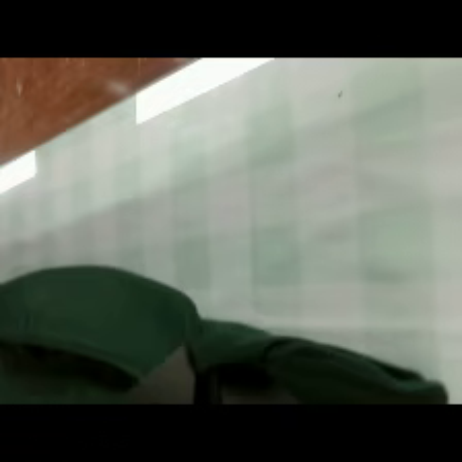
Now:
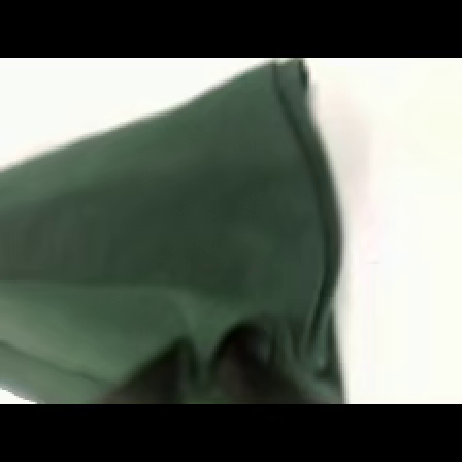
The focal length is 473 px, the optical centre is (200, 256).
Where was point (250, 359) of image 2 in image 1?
on the gripper
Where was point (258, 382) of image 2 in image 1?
on the gripper
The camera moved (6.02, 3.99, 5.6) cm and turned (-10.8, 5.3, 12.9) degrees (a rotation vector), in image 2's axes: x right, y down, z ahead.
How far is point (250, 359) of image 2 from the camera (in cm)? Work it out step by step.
Same point in image 1: it moves with the camera, so can't triangulate
Depth ≈ 16.5 cm
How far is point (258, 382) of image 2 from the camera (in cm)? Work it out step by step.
Same point in image 1: it moves with the camera, so can't triangulate
Depth ≈ 14.5 cm
